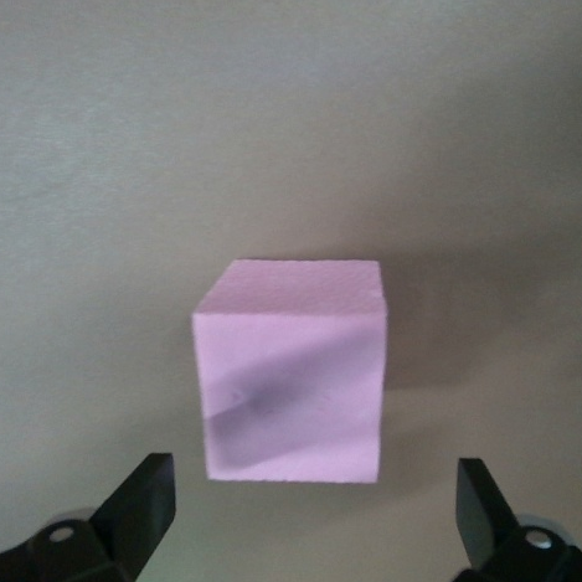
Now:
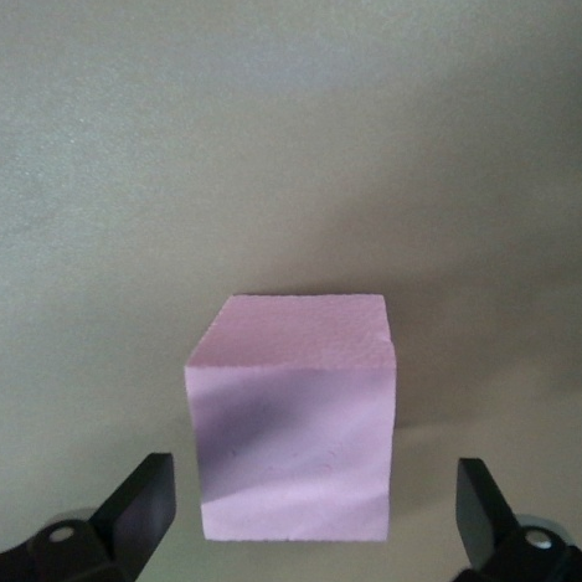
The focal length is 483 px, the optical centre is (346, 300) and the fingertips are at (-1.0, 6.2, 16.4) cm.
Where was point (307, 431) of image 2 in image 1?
[303, 375]
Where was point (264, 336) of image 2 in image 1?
[266, 292]
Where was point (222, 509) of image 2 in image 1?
[225, 449]
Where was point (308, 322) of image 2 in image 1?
[307, 281]
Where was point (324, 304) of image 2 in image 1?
[322, 267]
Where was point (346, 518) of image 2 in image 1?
[339, 460]
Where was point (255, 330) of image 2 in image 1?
[257, 287]
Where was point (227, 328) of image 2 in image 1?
[232, 285]
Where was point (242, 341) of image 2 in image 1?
[246, 295]
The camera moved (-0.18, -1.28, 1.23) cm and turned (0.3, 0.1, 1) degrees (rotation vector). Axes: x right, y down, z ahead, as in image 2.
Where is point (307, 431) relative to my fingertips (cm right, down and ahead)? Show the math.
Match in image 1: (303, 375)
Lens distortion: small
Corrected for the turn = (303, 375) rotated by (-0.3, -0.1, -1) degrees = (303, 378)
Parallax in y = 378 − 431 = -53 px
Pixels from centre = 378 − 300 = 78 px
Depth = (focal length × move down − pixels from centre × move ahead) ÷ parallax = (483 × (-1.28) − 78 × 1.23) ÷ (-53) = (-618.24 − 95.94) ÷ (-53) = -714.18 ÷ (-53) = 13.5 cm
Right of the camera = (x − centre x) × depth ÷ focal length = (307 − 346) × 13.5 ÷ 483 = -1.1 cm
Down from the camera = (y − centre y) × depth ÷ focal length = (431 − 300) × 13.5 ÷ 483 = 3.7 cm
Offset = (right, down, depth) − fingertips = (-1.1, 3.7, 13.5) − (-1.0, 6.2, 16.4) = (-0.1, -2.5, -2.9) cm
Between the fingers? no
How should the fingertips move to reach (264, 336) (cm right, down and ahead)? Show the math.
Match in image 1: (266, 292)
Lens distortion: small
Corrected for the turn = (266, 292) rotated by (-0.3, -0.1, -1) degrees = (265, 296)
Parallax in y = 296 − 336 = -40 px
Pixels from centre = 296 − 300 = -4 px
Depth = (focal length × move down − pixels from centre × move ahead) ÷ parallax = (483 × (-1.28) − (-4) × 1.23) ÷ (-40) = (-618.24 − (-4.92)) ÷ (-40) = -613.32 ÷ (-40) = 15.3 cm
Right of the camera = (x − centre x) × depth ÷ focal length = (264 − 346) × 15.3 ÷ 483 = -2.6 cm
Down from the camera = (y − centre y) × depth ÷ focal length = (336 − 300) × 15.3 ÷ 483 = 1.1 cm
Offset = (right, down, depth) − fingertips = (-2.6, 1.1, 15.3) − (-1.0, 6.2, 16.4) = (-1.6, -5.1, -1.1) cm
Between the fingers? no
